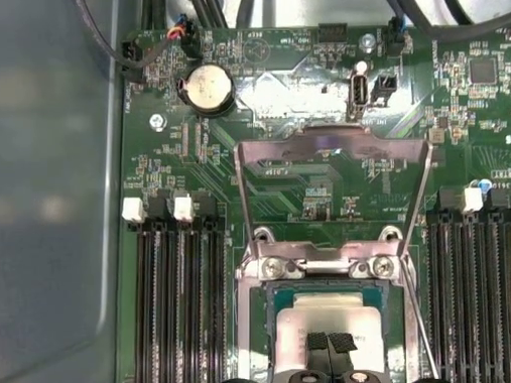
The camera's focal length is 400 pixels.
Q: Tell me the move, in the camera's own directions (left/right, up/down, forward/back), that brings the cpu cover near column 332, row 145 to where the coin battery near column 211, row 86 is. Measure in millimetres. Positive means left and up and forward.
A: [49, 33, 55]
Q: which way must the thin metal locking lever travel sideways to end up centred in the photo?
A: left
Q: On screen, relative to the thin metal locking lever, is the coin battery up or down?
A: up
